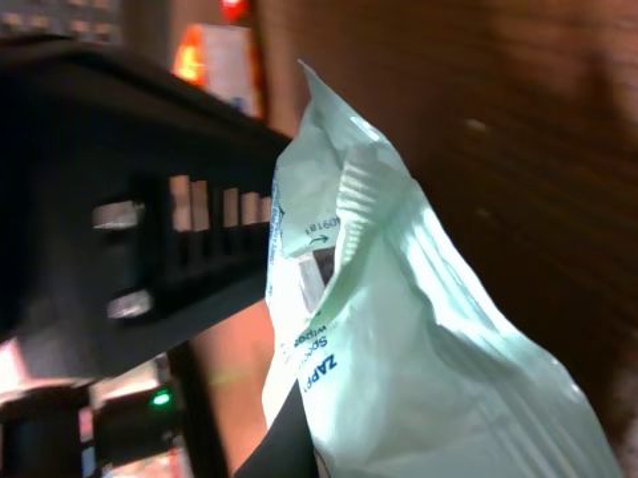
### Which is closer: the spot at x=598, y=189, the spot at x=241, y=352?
The spot at x=598, y=189.

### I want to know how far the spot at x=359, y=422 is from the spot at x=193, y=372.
42.2 centimeters.

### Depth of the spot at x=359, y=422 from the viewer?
6.7 centimeters.

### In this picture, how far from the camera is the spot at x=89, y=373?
9.7 centimeters.

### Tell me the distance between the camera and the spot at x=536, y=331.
7.6 centimeters.

